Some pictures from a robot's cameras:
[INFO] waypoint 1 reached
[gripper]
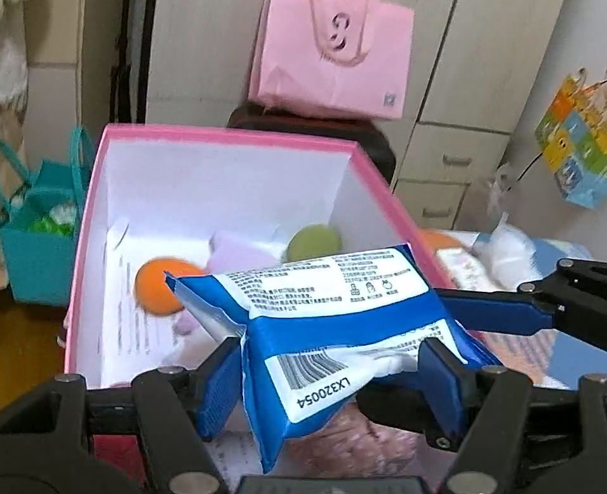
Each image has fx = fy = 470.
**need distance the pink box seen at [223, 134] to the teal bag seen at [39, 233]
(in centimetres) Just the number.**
61.4

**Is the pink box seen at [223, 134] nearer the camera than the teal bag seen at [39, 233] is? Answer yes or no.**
yes

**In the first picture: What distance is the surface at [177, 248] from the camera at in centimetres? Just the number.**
39.5

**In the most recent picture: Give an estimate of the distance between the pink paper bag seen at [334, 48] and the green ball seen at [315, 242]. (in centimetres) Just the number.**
65.2

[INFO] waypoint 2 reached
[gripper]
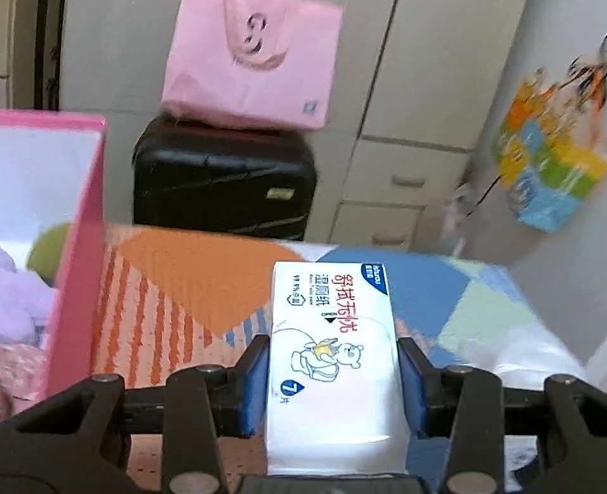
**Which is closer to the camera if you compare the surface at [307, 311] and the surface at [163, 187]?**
surface at [307, 311]

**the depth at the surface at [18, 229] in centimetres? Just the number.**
31.6

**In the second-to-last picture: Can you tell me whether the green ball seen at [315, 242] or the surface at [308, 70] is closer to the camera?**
green ball seen at [315, 242]

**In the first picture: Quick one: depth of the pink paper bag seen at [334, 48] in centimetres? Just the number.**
90.8

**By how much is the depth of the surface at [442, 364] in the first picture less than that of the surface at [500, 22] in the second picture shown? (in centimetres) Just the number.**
88.6

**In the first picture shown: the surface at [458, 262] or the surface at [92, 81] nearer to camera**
surface at [458, 262]

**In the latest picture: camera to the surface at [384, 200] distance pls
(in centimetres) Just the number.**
126.3

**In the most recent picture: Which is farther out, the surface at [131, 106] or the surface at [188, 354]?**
surface at [131, 106]

